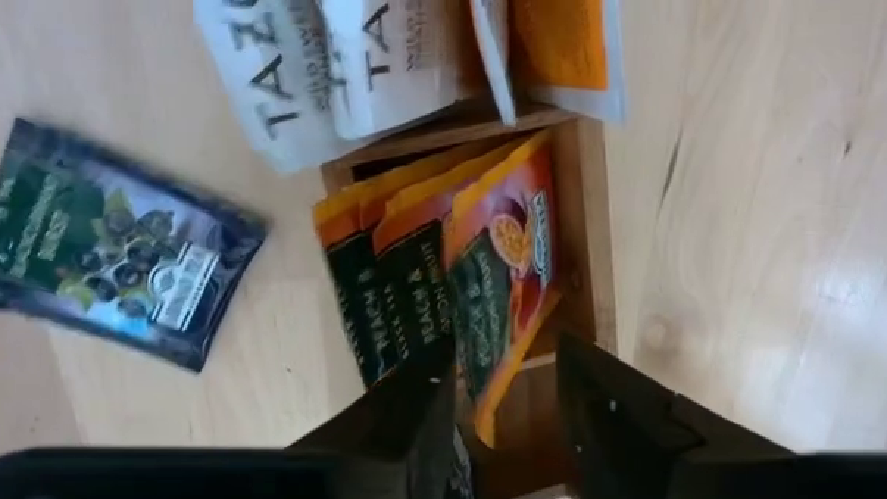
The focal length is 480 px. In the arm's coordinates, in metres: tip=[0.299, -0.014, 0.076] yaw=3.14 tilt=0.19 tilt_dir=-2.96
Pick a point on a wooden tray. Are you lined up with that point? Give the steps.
Wooden tray: pixel (577, 221)
Spot straight below the gripper: (455, 255)
Offset right in the picture: about 0.029 m
Offset up in the picture: about 0.022 m
Picture right, in the arm's axes = (cos(yaw), sin(yaw)) = (cos(3.14), sin(3.14)) = (-1.000, 0.002)
Picture up, in the arm's axes = (-sin(yaw), cos(yaw)) = (-0.002, -1.000)
Move = offset right * picture right + offset up * picture up = 0.029 * (-1.000, 0.002) + 0.022 * (-0.002, -1.000) = (-0.029, -0.022) m
New position = tip + move = (0.299, -0.014) + (-0.029, -0.022) = (0.270, -0.036) m
Distance to move = sqrt((-0.029)^2 + (-0.022)^2) = 0.036 m
Lined up (within 0.02 m)? 0.036 >= 0.02, so no
